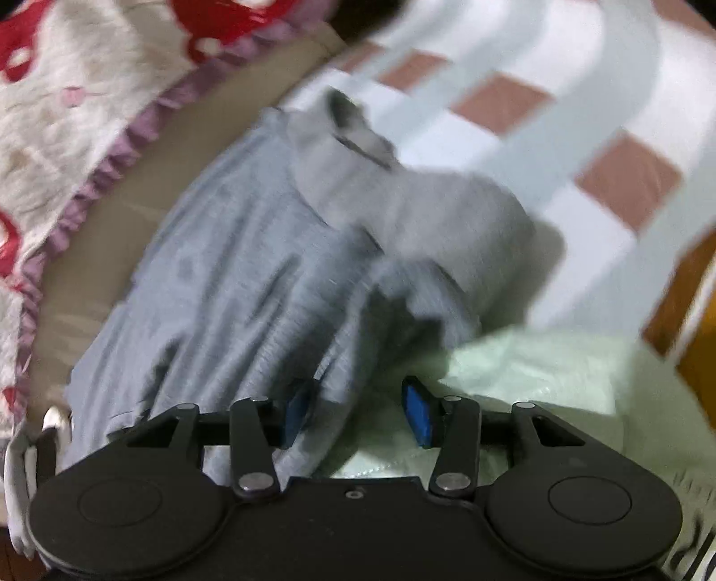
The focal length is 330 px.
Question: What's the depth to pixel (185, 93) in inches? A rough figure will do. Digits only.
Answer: 13

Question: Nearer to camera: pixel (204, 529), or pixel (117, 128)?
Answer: pixel (204, 529)

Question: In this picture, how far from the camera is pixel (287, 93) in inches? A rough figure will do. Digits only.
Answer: 16

